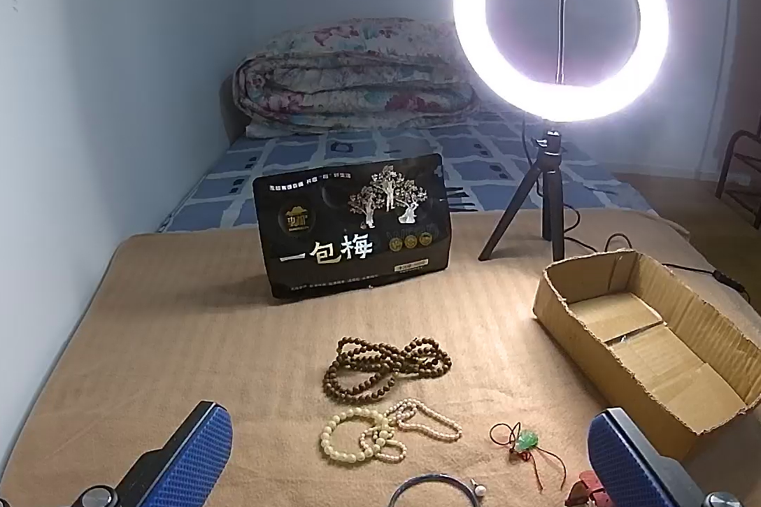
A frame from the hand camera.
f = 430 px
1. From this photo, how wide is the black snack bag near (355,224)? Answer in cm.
Approximately 15.0 cm
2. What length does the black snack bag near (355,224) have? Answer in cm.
Approximately 23.3 cm
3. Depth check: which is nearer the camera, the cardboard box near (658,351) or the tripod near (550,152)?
The cardboard box
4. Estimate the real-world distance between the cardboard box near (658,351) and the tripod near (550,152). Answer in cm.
Approximately 27.5 cm
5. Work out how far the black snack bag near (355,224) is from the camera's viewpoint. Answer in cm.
Approximately 51.2 cm
